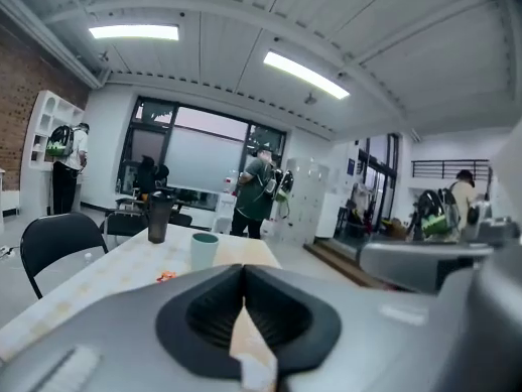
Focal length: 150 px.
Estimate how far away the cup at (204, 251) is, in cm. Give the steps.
Real size ~ 6.8 cm
Edge pixels: (190, 251), (216, 251)
Size in the image = 216 - 190 = 26 px
Depth = focal length * real size / size in the image = 150 * 6.8 / 26 = 39.2 cm
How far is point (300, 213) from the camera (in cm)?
294.1
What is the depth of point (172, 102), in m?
2.936
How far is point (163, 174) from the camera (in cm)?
196.5
